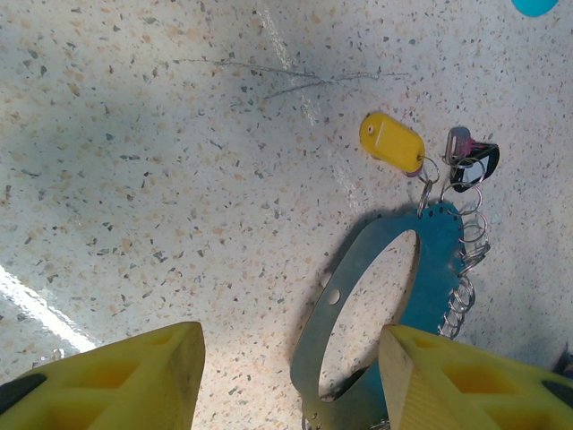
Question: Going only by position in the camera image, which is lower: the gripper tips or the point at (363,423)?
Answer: the point at (363,423)

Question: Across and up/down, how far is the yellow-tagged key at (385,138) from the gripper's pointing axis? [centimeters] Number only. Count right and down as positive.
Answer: [+4.9, -2.5]

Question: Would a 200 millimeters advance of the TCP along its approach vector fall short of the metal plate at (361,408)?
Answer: no

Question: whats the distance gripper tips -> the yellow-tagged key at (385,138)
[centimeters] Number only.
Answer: 13.0

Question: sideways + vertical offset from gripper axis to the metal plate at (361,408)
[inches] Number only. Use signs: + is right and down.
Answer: [+1.8, +5.7]

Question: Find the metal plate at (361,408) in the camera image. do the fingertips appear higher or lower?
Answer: higher

